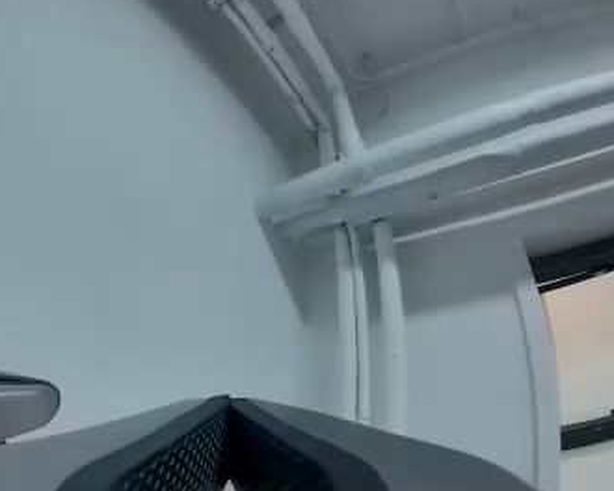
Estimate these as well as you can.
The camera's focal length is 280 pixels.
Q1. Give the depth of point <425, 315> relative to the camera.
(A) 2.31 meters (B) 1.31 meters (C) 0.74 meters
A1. B

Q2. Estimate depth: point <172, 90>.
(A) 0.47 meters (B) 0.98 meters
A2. B

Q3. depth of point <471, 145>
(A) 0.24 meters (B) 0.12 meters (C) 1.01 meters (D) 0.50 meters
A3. C

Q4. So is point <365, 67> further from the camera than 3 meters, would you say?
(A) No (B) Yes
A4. A

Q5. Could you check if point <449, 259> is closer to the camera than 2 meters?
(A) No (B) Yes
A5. B

